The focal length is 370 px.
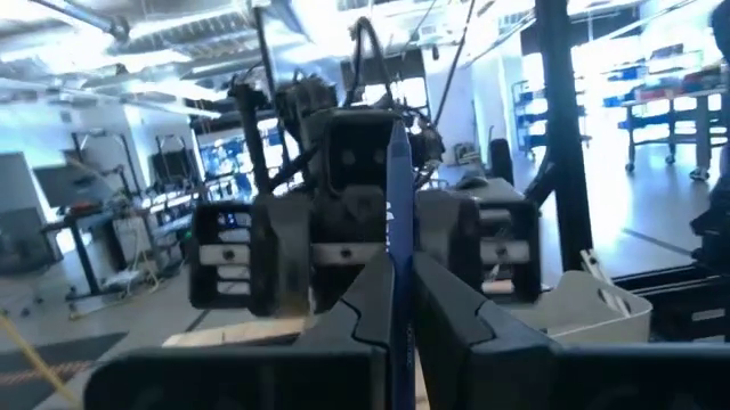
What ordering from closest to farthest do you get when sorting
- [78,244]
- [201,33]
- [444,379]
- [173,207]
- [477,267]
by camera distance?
1. [444,379]
2. [477,267]
3. [78,244]
4. [201,33]
5. [173,207]

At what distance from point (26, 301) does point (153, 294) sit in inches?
54.57

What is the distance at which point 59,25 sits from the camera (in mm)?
3793

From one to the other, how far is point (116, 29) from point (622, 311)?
16.137ft

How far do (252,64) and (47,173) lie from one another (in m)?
2.598

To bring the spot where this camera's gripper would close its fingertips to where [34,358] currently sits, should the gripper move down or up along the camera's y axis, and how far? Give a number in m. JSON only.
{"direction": "down", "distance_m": 0.319}

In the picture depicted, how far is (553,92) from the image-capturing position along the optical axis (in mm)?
486

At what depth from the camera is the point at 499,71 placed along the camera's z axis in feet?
15.526

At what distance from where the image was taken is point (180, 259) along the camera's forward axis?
4684mm

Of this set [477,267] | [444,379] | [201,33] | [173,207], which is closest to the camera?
[444,379]

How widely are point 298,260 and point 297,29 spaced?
3860 millimetres

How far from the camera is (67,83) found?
4568 millimetres

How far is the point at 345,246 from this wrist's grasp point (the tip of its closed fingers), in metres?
0.091

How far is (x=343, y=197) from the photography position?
20.9cm

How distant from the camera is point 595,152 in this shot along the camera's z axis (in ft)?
15.794

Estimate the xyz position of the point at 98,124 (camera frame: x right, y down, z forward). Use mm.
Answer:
(-3501, -1089, 4756)

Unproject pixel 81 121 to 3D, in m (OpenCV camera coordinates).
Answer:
(-3.670, -1.117, 4.686)

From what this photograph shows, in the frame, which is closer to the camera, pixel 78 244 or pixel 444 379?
pixel 444 379

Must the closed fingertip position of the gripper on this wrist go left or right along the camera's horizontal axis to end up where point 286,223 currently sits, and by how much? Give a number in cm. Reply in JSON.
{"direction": "left", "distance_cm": 4.9}

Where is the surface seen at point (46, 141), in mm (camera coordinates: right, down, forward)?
(-3952, -818, 4490)

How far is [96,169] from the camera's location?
396.1cm

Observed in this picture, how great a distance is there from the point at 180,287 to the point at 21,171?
8.355ft

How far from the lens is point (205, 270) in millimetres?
194

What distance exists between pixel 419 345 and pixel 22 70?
19.499 feet

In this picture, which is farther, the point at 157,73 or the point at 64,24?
the point at 157,73

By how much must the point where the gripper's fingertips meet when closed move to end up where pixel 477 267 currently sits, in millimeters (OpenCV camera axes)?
(44, 10, 72)

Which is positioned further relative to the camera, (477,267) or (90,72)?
(90,72)
